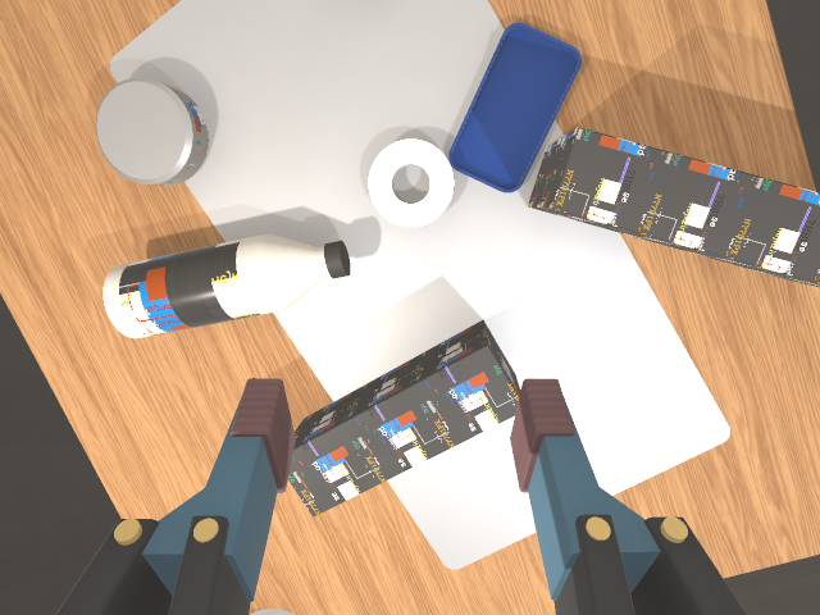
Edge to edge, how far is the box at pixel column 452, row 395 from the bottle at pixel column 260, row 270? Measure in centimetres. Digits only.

9.6

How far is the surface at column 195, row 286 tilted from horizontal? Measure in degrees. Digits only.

7

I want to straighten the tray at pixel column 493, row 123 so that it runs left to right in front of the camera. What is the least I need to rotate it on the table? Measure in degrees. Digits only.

65

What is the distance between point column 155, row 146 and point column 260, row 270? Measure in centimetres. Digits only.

14.1

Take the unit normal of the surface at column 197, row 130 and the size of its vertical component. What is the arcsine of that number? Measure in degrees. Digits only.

1

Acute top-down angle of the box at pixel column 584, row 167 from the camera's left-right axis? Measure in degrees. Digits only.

15

